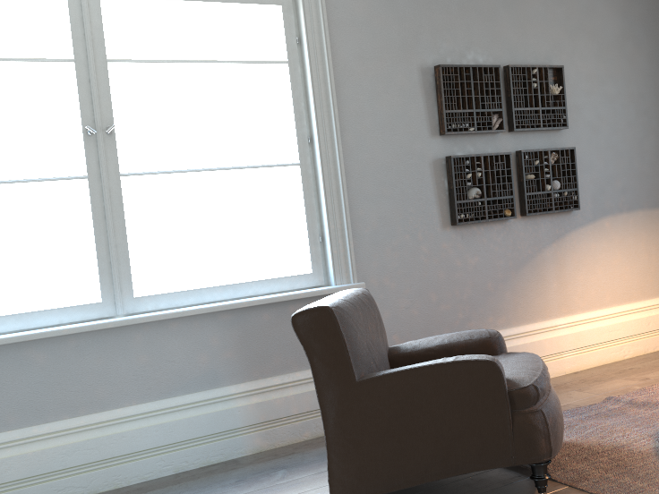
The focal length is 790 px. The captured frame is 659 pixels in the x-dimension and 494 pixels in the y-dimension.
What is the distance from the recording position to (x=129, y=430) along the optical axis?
12.3 feet

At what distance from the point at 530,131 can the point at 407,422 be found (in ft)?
9.03

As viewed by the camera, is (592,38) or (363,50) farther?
(592,38)

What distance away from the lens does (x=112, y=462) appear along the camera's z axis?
372 cm

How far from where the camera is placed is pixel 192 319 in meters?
3.96

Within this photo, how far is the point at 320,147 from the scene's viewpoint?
14.2 feet

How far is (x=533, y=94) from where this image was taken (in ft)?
16.4

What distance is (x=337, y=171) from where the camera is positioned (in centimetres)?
436

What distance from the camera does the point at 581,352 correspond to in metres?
5.13

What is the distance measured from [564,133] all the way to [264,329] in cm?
247

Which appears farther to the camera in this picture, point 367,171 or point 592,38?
point 592,38

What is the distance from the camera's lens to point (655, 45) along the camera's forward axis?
5665mm

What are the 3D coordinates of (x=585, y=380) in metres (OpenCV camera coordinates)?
(1.55, 0.81, 4.80)

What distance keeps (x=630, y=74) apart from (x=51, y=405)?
14.2 feet

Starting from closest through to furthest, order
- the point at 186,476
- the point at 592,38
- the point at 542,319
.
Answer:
the point at 186,476, the point at 542,319, the point at 592,38

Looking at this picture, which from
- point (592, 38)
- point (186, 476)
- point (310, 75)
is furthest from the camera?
point (592, 38)

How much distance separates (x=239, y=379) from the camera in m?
4.06

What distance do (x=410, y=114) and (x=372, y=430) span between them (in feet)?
7.42

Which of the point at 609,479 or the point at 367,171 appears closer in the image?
the point at 609,479

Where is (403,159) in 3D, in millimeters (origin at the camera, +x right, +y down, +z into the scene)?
(429, -507, 4593)

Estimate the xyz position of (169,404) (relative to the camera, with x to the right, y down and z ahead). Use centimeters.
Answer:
(-77, 76, 387)

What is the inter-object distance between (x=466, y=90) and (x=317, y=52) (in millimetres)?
984

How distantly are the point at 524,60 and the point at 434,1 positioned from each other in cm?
75
